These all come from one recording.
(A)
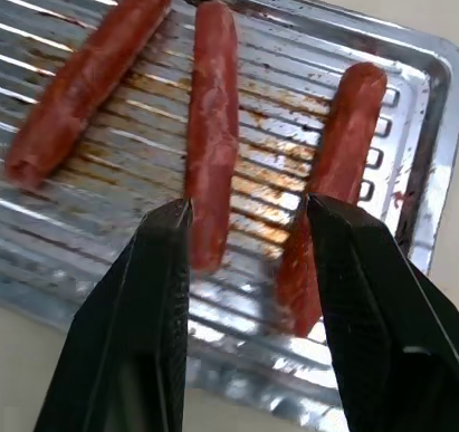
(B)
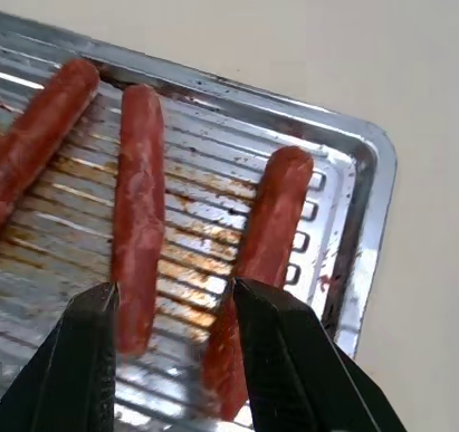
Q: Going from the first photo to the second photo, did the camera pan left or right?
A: Right
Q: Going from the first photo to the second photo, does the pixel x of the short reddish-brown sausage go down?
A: Yes
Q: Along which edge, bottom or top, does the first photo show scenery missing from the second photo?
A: Bottom
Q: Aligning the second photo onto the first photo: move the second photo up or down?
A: Up
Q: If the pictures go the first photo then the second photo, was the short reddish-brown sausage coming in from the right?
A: Yes
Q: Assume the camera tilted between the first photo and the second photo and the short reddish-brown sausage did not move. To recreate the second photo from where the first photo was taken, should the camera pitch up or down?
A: Up
